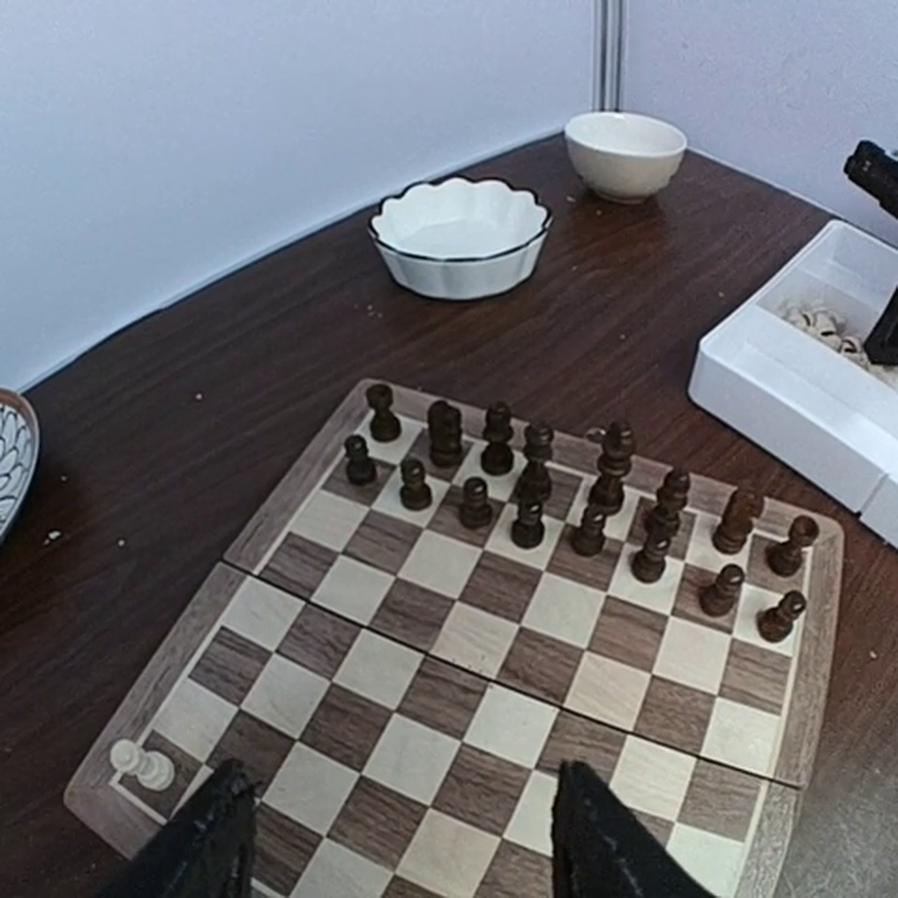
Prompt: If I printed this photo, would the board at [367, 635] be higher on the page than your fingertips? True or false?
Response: true

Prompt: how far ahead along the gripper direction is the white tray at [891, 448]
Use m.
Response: 0.236m

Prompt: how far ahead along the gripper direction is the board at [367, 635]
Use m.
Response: 0.153m

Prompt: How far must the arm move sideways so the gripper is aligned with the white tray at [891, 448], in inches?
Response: 12.3in right

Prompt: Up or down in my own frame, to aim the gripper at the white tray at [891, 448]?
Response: down

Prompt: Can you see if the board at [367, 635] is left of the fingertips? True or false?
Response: true

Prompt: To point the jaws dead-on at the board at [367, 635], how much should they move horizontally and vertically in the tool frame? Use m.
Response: 0.017m left, then 0.092m down

